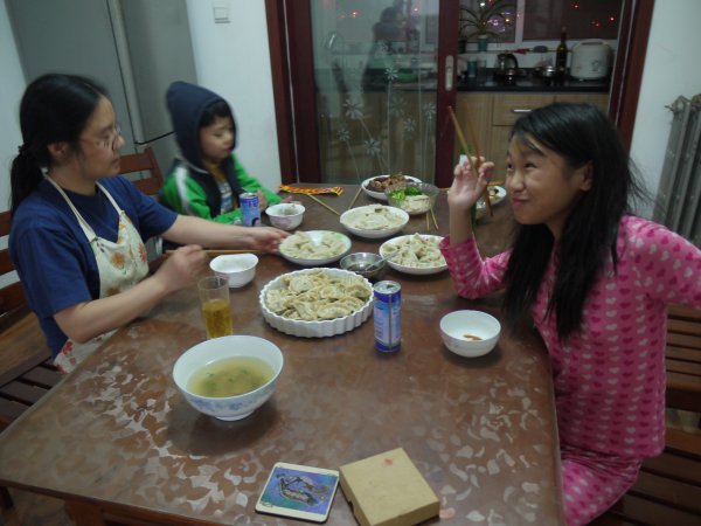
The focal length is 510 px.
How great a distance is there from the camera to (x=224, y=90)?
3.45 m

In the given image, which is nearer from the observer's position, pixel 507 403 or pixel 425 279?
pixel 507 403

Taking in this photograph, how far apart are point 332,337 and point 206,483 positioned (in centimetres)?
44

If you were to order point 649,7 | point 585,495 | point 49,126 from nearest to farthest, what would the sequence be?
point 585,495 < point 49,126 < point 649,7

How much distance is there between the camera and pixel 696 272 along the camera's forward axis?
96 cm

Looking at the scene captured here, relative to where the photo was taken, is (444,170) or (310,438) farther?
(444,170)

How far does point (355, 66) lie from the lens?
11.4ft

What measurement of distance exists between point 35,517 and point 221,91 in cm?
269

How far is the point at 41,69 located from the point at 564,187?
3.05 metres

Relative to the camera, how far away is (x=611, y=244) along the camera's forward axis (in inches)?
40.0

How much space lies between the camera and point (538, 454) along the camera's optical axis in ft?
2.60

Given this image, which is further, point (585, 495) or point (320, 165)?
point (320, 165)

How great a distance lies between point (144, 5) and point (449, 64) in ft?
6.09

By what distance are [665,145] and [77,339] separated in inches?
125

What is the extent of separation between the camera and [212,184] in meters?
2.00

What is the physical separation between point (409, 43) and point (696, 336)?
2.52 m

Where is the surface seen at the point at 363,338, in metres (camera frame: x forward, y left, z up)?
(1.12, -0.03, -0.17)

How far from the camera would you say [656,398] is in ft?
3.64

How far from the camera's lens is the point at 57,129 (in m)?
1.24

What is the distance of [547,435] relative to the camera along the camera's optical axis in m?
0.83

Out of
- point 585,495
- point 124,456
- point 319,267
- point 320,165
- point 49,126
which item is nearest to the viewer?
point 124,456

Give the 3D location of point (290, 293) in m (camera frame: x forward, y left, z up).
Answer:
(1.25, 0.15, -0.08)

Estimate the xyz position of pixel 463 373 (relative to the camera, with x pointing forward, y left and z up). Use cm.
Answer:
(99, -22, -22)
